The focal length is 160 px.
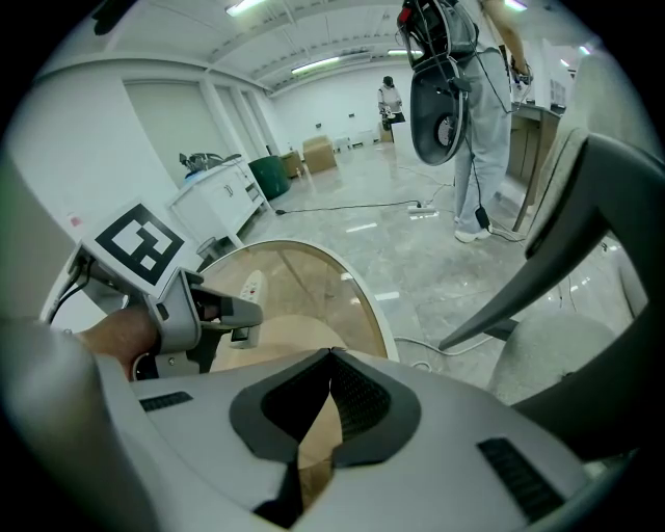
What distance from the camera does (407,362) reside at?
0.48 m

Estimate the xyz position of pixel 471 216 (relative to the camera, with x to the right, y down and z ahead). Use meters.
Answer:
(0.692, -0.280, 0.615)

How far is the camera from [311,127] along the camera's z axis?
3.78 m

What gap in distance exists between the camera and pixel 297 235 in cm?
127.1

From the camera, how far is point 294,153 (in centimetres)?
272.6

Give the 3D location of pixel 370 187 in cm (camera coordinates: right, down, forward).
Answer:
(39.8, -91.1, 154.6)

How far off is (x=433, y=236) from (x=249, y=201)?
1.89 metres

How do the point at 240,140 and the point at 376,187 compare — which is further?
the point at 240,140

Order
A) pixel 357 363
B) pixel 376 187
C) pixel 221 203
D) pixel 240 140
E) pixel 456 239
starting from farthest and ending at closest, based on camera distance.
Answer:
1. pixel 240 140
2. pixel 376 187
3. pixel 221 203
4. pixel 456 239
5. pixel 357 363

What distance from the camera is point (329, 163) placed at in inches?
106.50

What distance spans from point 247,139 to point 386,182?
3.18 m

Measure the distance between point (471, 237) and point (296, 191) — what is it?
7.425ft

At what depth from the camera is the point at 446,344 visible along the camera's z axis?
390 mm

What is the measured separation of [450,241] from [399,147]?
2.76m

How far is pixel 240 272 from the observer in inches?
16.09

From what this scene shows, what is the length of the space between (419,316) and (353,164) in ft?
9.34

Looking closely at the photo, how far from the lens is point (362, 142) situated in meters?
4.09

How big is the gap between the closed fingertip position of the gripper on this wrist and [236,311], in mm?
101

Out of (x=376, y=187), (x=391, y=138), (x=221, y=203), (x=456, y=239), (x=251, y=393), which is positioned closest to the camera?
(x=251, y=393)

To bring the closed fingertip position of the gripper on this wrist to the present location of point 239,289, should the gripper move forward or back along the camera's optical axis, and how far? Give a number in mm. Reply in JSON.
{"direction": "forward", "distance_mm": 313}

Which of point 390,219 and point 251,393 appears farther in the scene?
point 390,219

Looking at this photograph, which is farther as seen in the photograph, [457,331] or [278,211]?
[278,211]

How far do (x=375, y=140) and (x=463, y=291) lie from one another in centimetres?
552.3

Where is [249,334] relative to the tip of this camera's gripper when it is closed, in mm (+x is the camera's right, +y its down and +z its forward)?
(-95, 23, 65)

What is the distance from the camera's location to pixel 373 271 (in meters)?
0.79

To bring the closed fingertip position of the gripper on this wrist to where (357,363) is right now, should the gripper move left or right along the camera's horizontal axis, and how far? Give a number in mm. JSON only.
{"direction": "right", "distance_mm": 21}

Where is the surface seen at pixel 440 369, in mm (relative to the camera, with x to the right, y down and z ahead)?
(363, 331, 423)
